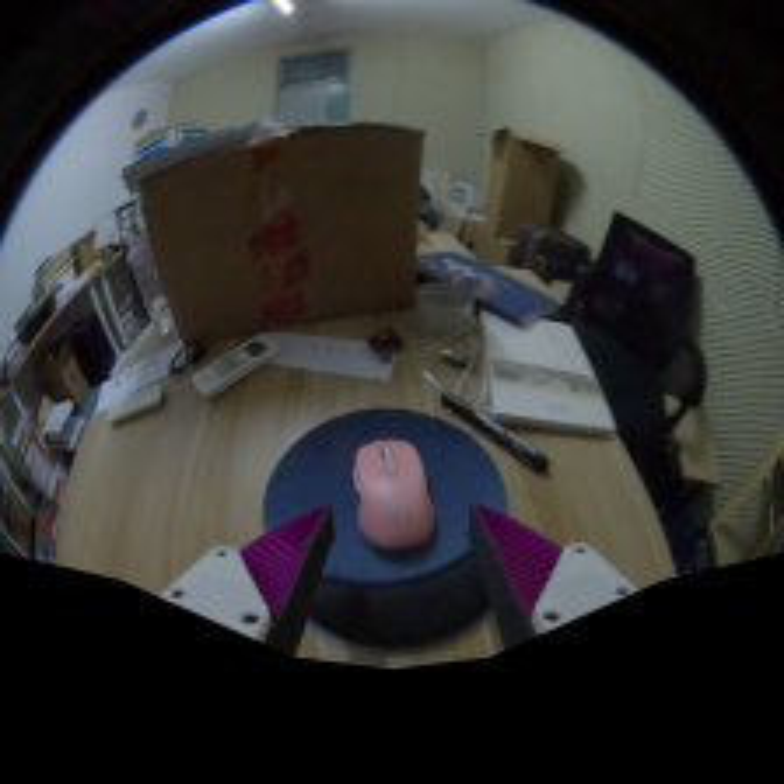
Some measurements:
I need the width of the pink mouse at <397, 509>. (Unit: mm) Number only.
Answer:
51
